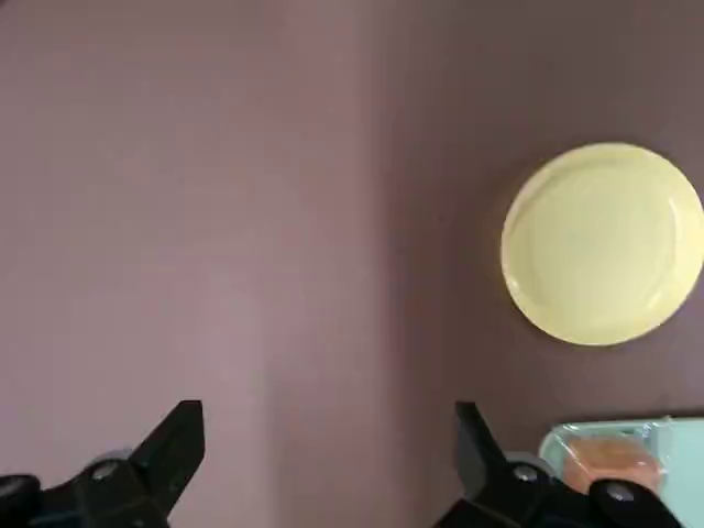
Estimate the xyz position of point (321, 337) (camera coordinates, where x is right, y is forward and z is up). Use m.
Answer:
(-0.032, 0.430, -0.067)

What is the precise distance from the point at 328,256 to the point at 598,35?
12.58 inches

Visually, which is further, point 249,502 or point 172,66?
point 249,502

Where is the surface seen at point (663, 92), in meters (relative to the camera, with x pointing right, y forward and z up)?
(0.284, 0.388, 0.163)

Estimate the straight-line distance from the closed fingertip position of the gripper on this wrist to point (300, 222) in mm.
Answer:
280

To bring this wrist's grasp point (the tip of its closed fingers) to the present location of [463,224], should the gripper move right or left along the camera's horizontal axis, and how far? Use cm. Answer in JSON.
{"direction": "right", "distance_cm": 11.4}

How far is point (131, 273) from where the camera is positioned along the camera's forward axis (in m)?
0.427

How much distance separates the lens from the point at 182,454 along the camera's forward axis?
0.407 ft

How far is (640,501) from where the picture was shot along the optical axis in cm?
8.6

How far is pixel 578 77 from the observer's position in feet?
1.276

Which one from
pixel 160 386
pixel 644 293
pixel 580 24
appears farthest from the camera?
pixel 160 386

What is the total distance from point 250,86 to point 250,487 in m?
0.411

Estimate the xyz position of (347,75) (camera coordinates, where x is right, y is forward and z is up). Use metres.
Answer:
(-0.006, 0.395, 0.181)

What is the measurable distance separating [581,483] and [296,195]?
38.8 cm

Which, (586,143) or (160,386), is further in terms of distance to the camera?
(160,386)

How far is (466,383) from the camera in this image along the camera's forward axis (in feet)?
1.420

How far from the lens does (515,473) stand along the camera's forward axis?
0.313ft

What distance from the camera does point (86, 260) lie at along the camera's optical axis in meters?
0.427

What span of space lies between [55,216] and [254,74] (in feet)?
0.798

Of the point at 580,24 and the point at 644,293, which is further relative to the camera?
the point at 644,293

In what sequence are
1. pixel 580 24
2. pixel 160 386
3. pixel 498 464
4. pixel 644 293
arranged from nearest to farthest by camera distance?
pixel 498 464
pixel 580 24
pixel 644 293
pixel 160 386

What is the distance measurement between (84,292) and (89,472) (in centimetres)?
39.9

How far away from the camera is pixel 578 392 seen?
431mm

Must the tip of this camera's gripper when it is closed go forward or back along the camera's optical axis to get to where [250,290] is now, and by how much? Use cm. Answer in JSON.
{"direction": "forward", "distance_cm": 27.0}

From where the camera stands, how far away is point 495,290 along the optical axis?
419 millimetres

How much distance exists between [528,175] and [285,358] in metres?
0.297

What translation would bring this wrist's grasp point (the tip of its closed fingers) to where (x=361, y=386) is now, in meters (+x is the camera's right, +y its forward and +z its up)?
(0.016, 0.280, -0.068)
